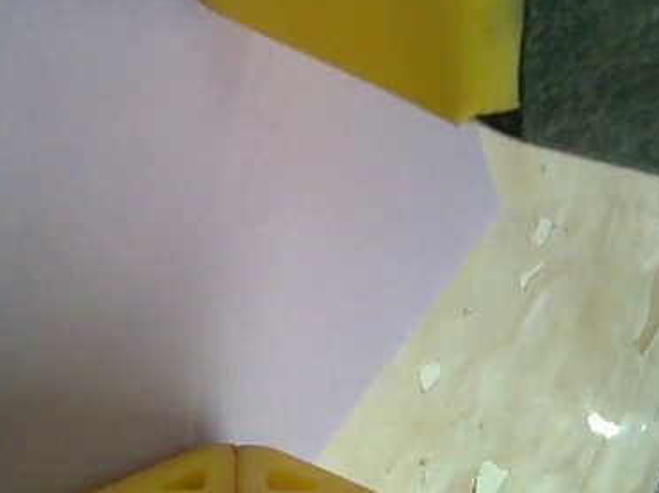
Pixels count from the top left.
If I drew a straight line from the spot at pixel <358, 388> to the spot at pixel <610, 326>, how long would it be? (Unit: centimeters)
Approx. 11.4 centimeters

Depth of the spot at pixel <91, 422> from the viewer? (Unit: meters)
Approx. 0.078 meters

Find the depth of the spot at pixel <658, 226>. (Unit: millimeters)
Approx. 223 millimeters

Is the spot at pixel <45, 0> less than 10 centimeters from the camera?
Yes

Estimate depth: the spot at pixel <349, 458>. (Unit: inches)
Approx. 4.7 inches

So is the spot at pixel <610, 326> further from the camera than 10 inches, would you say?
No

